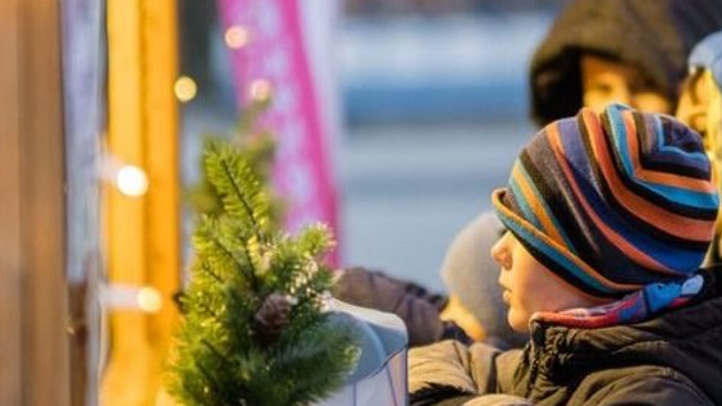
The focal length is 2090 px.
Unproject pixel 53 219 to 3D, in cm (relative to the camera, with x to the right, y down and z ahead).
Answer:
(-35, 2, 242)

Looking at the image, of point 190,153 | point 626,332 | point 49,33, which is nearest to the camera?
point 49,33

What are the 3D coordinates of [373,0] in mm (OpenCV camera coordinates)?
(117, -1944, 20075)

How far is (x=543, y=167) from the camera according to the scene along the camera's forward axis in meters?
2.94

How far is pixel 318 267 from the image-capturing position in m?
2.54

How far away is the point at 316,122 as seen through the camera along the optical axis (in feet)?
19.5

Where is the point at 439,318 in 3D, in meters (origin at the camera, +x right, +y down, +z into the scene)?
(0.13, 0.20, 3.55)

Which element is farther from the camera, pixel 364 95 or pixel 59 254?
pixel 364 95

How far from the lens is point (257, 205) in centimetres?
264

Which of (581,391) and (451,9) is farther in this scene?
(451,9)

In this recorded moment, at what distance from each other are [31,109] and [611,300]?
0.93m

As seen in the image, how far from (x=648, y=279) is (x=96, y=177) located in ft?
2.61

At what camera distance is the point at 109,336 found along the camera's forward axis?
5020 millimetres

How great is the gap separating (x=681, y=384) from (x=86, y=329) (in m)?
0.79

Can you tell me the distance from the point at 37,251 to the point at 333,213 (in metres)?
3.66

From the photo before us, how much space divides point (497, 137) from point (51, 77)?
17.2m

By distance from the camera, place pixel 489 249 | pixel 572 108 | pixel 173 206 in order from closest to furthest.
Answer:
pixel 489 249, pixel 572 108, pixel 173 206

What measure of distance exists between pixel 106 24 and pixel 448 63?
15908mm

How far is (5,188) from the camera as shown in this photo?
2399 millimetres

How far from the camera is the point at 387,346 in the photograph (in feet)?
8.75

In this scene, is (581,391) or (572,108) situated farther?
(572,108)

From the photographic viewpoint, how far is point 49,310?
2.42 m

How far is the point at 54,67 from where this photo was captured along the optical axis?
2412mm
